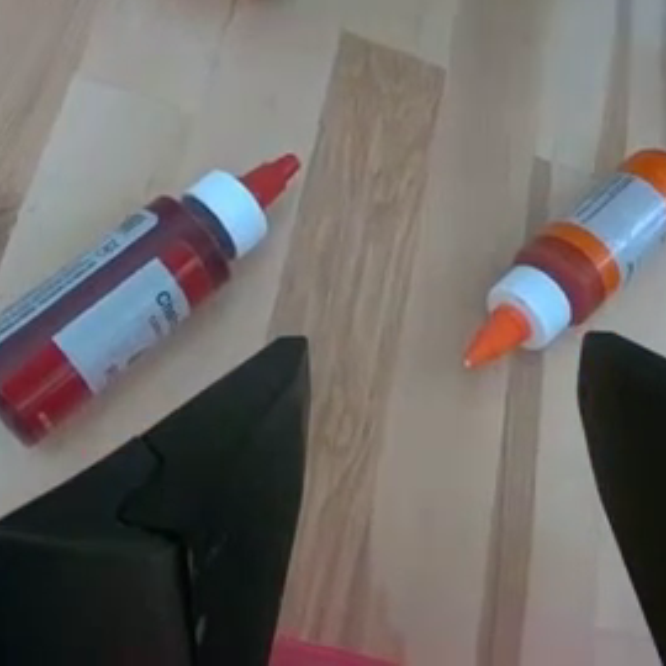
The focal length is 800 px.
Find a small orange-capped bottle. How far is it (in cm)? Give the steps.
Position in the image: (583, 255)
Opposite edges: (544, 231), (606, 298)
Size in pixels = sqrt((606 - 544)^2 + (298 - 231)^2) = 91 px
Actual size ≈ 3.3 cm
Depth = focal length * actual size / size in pixels = 800 * 3.3 / 91 = 29.0 cm
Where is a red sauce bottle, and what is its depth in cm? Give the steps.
Position in the image: (94, 316)
Opposite edges: (107, 238), (177, 327)
Size in pixels = sqrt((177 - 107)^2 + (327 - 238)^2) = 113 px
Actual size ≈ 3.3 cm
Depth = focal length * actual size / size in pixels = 800 * 3.3 / 113 = 23.4 cm
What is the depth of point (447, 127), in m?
0.324
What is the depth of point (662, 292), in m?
0.333
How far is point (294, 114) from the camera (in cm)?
30.2
